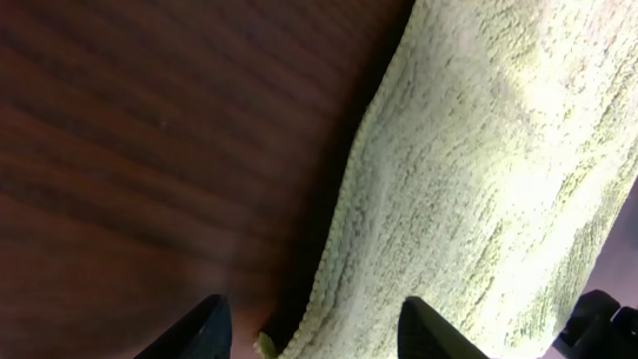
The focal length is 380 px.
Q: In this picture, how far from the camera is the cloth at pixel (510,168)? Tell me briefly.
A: That's 17.1 cm.
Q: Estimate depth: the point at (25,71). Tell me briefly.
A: I'd estimate 6.1 cm.
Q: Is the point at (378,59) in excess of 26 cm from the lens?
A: no
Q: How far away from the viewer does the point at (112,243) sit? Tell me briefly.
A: That's 8.0 cm.
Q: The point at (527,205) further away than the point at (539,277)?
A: no
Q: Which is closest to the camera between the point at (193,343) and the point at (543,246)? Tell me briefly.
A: The closer one is the point at (193,343).
